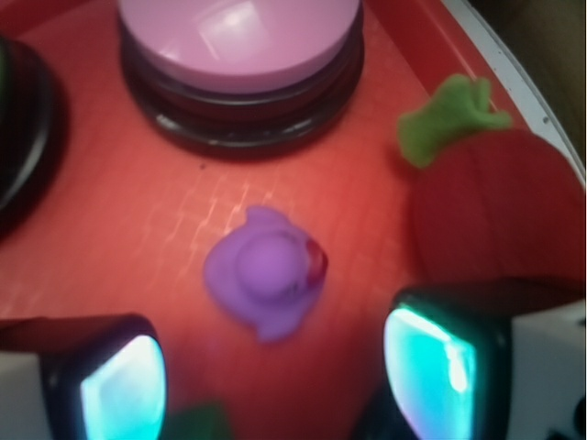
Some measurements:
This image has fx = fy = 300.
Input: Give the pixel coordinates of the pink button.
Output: (238, 41)
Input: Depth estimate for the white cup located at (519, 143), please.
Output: not in frame
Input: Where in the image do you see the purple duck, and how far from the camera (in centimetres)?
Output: (265, 279), 7.4cm
